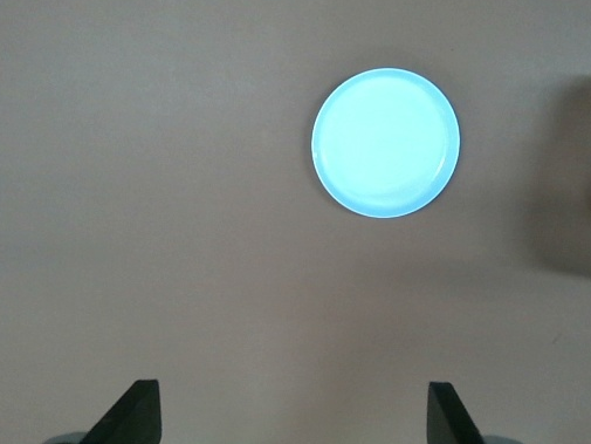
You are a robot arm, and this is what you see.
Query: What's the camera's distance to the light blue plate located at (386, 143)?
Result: 578 mm
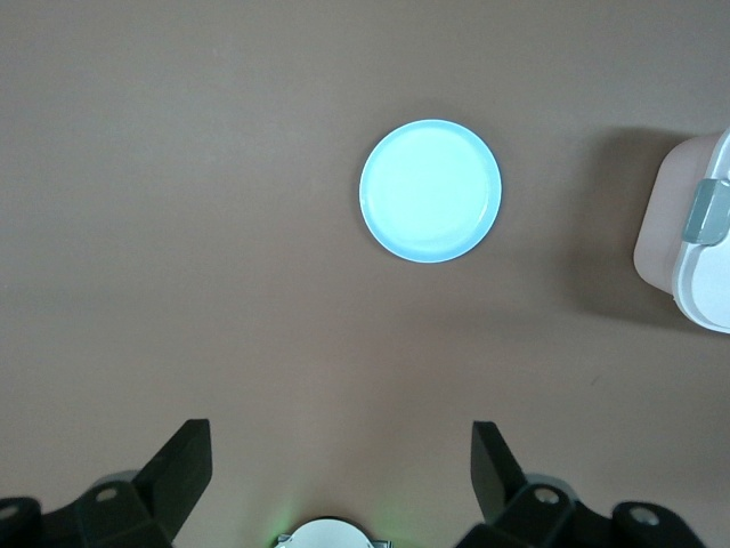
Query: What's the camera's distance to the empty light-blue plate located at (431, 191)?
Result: 589 mm
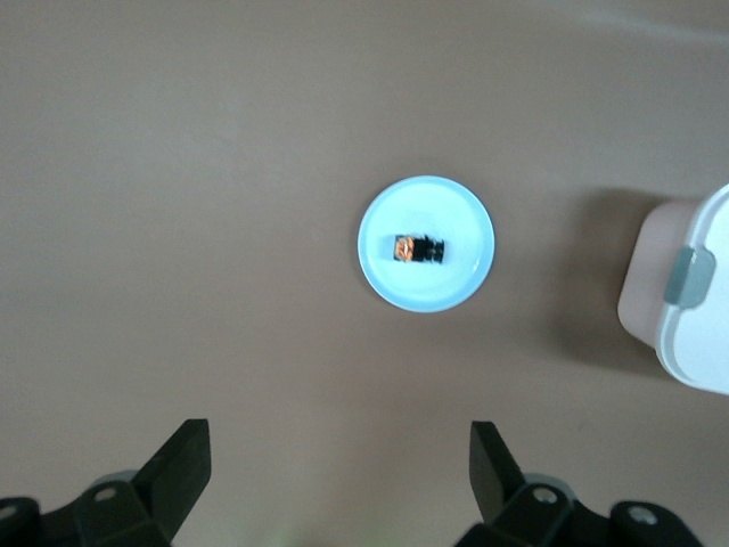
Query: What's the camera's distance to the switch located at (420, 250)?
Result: 587 mm
